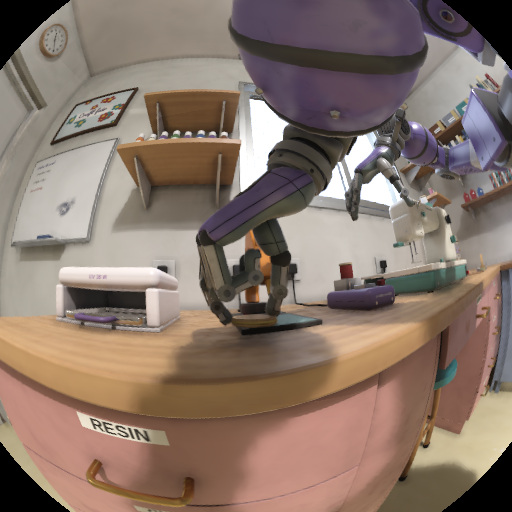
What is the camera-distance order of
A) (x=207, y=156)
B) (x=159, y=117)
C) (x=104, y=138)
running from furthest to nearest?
(x=104, y=138) > (x=159, y=117) > (x=207, y=156)

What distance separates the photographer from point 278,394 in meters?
0.096

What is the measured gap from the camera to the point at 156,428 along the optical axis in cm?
9.0

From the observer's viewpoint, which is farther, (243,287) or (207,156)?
(207,156)

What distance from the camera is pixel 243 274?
0.513 ft

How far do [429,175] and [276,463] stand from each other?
188.5cm

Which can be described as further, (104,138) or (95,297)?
(104,138)

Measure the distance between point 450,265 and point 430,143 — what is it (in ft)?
1.099

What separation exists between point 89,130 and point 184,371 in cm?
129.8

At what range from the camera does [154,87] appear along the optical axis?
2.549 feet

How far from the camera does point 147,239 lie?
61.6 centimetres

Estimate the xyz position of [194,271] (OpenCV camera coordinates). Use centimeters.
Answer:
(-21.3, 5.4, 63.4)

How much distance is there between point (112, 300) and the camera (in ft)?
1.087

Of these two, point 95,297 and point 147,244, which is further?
point 147,244

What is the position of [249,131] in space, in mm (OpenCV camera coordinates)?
(-35, -666, 869)

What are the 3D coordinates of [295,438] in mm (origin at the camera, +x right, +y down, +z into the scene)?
(35, 160, 110)

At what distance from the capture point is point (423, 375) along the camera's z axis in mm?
173

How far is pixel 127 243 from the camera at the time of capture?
0.595 m

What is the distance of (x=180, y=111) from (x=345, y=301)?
0.912m

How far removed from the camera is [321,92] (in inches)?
2.50

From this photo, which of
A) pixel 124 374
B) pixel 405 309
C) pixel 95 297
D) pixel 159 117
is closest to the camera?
pixel 124 374

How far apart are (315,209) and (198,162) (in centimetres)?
52.2

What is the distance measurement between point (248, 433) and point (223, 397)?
0.062 meters
